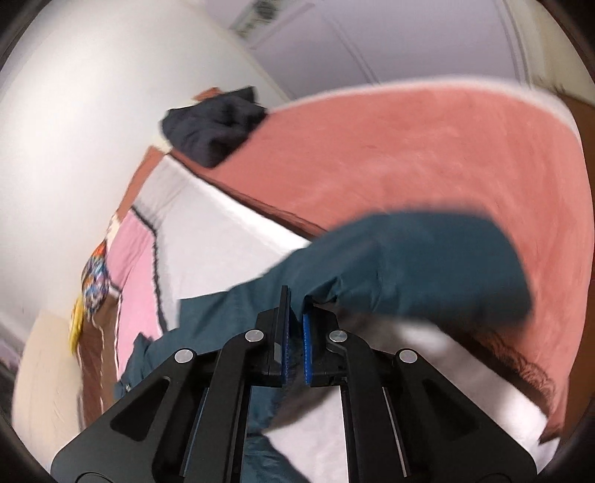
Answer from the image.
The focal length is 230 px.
pixel of the salmon cover - (409, 148)
